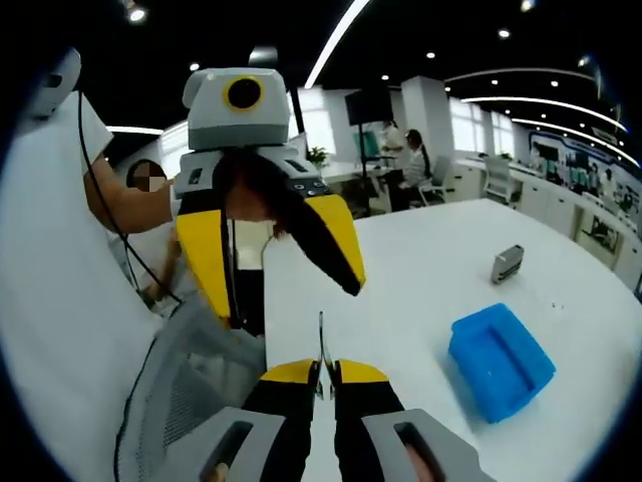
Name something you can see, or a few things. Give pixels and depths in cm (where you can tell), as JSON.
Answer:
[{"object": "table", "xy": [421, 261], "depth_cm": 48.9}, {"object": "blue container", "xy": [501, 363]}, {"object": "tweezers", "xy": [321, 342]}]

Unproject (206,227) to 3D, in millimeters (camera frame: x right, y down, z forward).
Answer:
(-52, -13, 82)

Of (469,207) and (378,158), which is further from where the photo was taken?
(378,158)

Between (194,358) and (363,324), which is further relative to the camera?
(363,324)

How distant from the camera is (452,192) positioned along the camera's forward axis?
292.2 centimetres

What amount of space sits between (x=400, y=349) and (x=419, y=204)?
2.118m

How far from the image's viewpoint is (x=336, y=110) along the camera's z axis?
11.657ft

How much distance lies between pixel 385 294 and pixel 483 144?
20.008 ft

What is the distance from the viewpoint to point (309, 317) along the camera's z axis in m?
0.389

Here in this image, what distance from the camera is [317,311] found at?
0.402 meters

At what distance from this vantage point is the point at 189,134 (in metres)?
0.104

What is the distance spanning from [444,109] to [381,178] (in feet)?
8.704

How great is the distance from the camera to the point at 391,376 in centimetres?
25.6

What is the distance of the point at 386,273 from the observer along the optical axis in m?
0.473

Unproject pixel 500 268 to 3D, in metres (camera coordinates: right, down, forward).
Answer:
(0.381, 0.026, 0.339)

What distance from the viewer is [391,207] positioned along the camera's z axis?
2297 mm

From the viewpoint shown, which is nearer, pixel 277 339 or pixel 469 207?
pixel 277 339

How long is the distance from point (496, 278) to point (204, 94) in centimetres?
55.3
